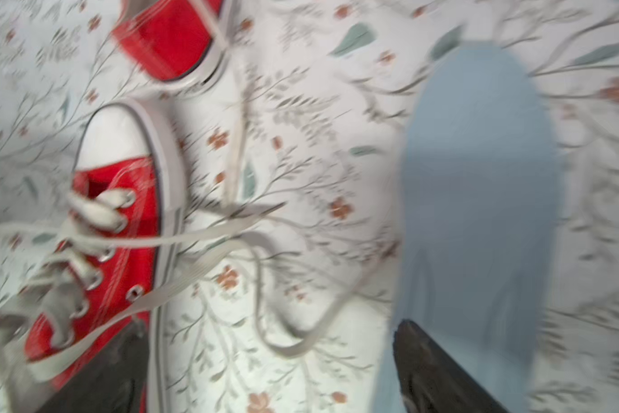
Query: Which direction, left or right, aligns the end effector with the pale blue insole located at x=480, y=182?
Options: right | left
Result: right
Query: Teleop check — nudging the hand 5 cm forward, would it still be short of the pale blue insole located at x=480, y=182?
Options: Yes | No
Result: Yes
